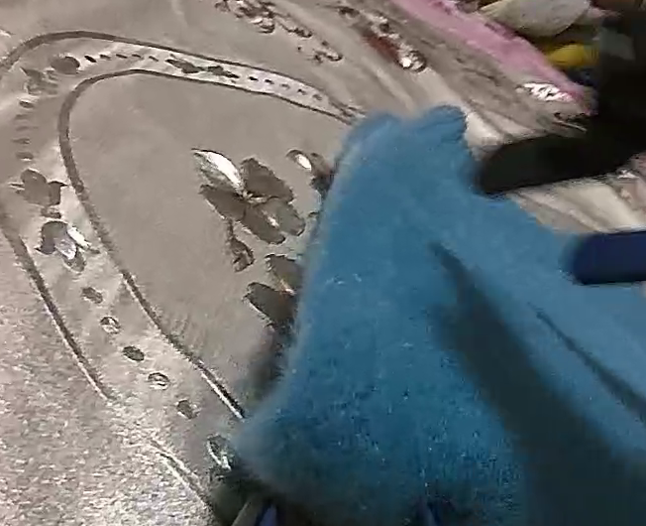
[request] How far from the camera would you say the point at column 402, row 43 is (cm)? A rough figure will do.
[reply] about 61 centimeters
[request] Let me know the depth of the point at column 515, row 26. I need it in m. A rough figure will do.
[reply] about 1.46 meters
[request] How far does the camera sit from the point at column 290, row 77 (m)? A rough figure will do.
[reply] about 0.41 meters
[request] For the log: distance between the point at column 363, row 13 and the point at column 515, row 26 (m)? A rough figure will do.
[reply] about 0.96 meters
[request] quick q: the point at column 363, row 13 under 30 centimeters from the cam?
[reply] no
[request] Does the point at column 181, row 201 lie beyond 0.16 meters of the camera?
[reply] yes
